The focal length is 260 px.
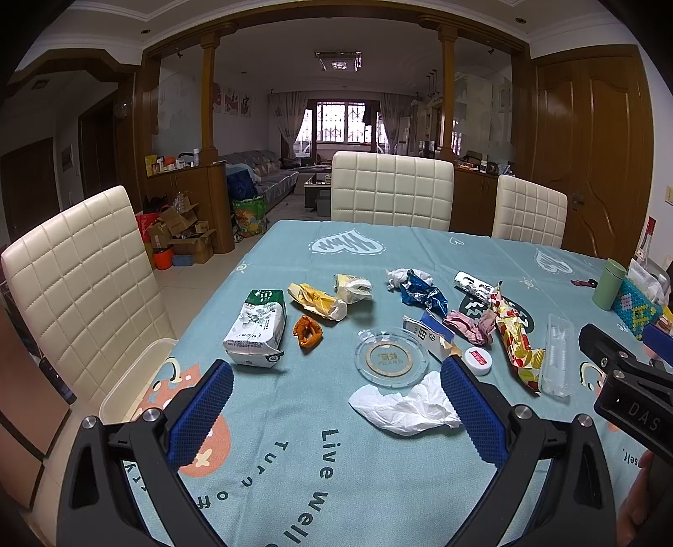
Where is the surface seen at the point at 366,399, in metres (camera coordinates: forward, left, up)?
(0.236, -0.029, -0.111)

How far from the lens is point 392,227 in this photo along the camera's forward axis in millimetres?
694

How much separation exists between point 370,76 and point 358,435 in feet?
17.790

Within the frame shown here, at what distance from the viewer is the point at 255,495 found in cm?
15.0

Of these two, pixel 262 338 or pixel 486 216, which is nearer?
pixel 262 338

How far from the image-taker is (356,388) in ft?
0.840

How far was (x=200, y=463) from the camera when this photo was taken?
0.542ft

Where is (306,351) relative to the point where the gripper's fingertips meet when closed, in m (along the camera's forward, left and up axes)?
(0.170, 0.035, -0.044)

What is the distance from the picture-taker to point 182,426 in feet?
0.212

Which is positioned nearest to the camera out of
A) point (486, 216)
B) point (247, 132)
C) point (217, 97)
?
point (486, 216)

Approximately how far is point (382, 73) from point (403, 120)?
4.801 feet

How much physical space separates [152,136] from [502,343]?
3.050 meters

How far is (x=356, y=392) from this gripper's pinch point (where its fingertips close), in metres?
0.138

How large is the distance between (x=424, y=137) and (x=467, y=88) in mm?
2351

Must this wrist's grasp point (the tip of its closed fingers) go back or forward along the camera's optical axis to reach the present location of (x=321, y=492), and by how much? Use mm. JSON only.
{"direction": "forward", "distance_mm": 28}

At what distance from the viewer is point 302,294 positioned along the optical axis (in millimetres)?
373

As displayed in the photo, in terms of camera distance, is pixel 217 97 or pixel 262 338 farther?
pixel 217 97

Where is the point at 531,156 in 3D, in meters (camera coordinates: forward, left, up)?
(1.542, -1.675, 1.108)

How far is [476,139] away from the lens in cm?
209.0

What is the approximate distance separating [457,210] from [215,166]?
6.955 feet

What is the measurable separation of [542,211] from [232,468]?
3.871ft

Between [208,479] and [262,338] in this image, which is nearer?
[208,479]

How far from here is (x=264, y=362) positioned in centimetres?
26.3

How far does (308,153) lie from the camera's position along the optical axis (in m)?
5.457

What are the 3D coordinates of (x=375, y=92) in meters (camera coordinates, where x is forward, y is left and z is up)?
(4.641, -0.882, 4.401)

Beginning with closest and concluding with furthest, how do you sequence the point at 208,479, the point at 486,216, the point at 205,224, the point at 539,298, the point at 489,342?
the point at 208,479, the point at 489,342, the point at 539,298, the point at 486,216, the point at 205,224

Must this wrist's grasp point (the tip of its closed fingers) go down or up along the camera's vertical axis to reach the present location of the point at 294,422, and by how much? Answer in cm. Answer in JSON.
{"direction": "down", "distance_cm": 9.5}
